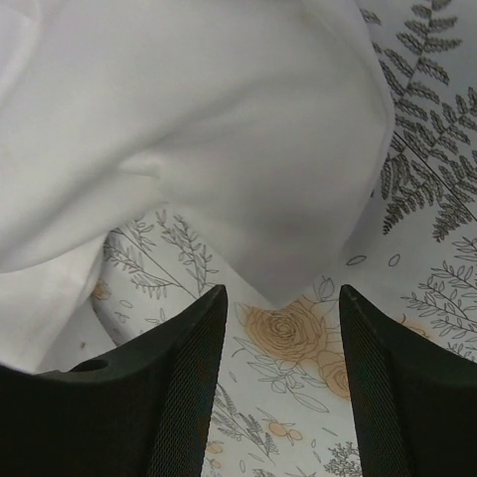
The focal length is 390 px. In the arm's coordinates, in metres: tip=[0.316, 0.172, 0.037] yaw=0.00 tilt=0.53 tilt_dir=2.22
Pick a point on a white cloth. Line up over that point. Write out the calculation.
White cloth: pixel (116, 109)
Going straight down, the gripper lands at: (286, 285)
Offset right in the image ≈ -0.045 m
Offset up in the image ≈ 0.068 m
Image right, in the arm's axes = (cos(yaw), sin(yaw)) = (cos(0.00), sin(0.00)) = (1.000, 0.000)
Image up, in the arm's axes = (-sin(yaw), cos(yaw)) = (0.000, 1.000)
Move = offset right * image right + offset up * image up = -0.045 * (1.000, 0.000) + 0.068 * (0.000, 1.000) = (-0.045, 0.068) m
Target = tip + move = (0.316, 0.172) + (-0.045, 0.068) = (0.271, 0.240) m
Distance to move = sqrt((-0.045)^2 + 0.068^2) = 0.082 m
Already lined up (within 0.02 m)? 0.082 >= 0.02, so no
